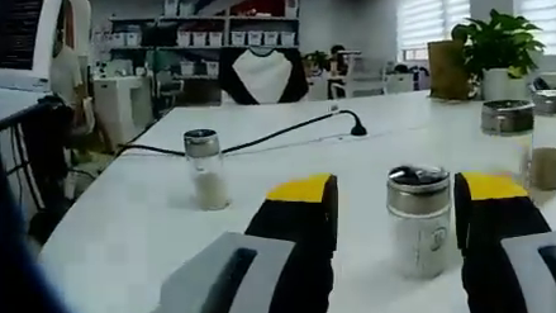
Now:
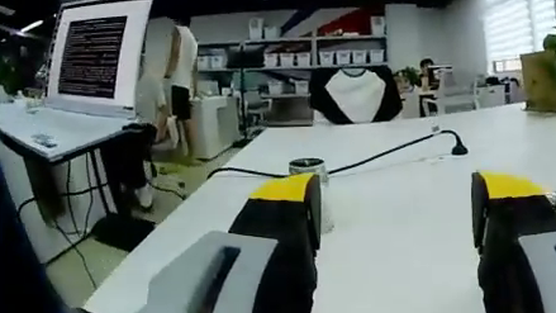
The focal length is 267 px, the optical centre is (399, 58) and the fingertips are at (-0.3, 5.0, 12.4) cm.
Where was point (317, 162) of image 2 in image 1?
[209, 133]
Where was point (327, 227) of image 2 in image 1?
[223, 202]
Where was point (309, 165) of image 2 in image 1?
[202, 135]
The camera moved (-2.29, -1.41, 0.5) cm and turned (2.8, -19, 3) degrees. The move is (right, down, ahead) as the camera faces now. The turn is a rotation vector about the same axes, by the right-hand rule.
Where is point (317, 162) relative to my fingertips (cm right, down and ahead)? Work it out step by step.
In image 1: (209, 133)
Lens distortion: too large to triangulate
Estimated depth ≈ 28.2 cm
Right of the camera ≈ -9.5 cm
Down from the camera ≈ 12.1 cm
Offset = (right, down, depth) - fingertips = (-9.5, 12.1, 28.2) - (-0.3, 5.0, 12.4) = (-9.2, 7.1, 15.8) cm
Would the fingertips close on that exact spot? no
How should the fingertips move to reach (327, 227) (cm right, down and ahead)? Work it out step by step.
In image 1: (223, 202)
Lens distortion: too large to triangulate
Estimated depth ≈ 25.9 cm
Right of the camera ≈ -8.4 cm
Down from the camera ≈ 19.9 cm
Offset = (right, down, depth) - fingertips = (-8.4, 19.9, 25.9) - (-0.3, 5.0, 12.4) = (-8.1, 14.9, 13.5) cm
Would the fingertips close on that exact spot? no
